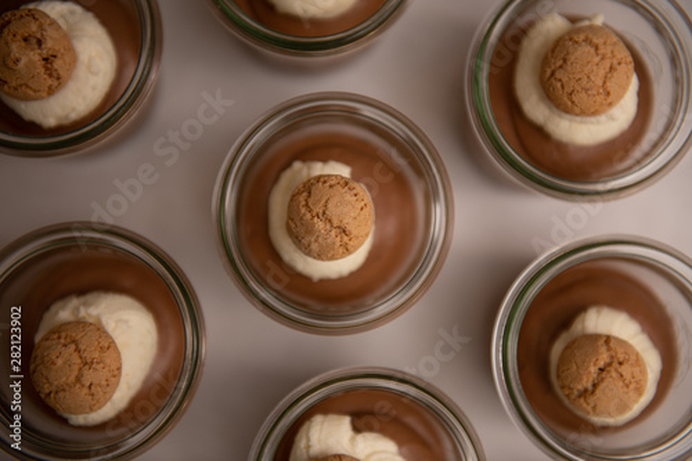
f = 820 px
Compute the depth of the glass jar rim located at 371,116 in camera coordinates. 31.0cm
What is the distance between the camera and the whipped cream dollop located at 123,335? 29.7cm
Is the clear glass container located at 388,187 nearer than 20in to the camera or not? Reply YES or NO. YES
